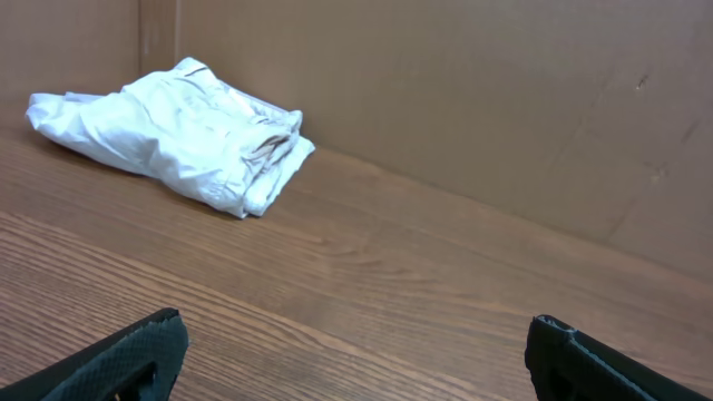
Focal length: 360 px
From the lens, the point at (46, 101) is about 41.8 cm away.
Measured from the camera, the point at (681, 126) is 51.3 cm away.
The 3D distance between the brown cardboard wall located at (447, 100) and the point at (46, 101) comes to 52.6 cm.
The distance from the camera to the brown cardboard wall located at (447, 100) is 56.5 cm.
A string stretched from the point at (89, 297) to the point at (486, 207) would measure 54.4 cm.
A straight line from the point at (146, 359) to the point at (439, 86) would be 55.3 cm long.
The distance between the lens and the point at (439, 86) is 55.8 cm.
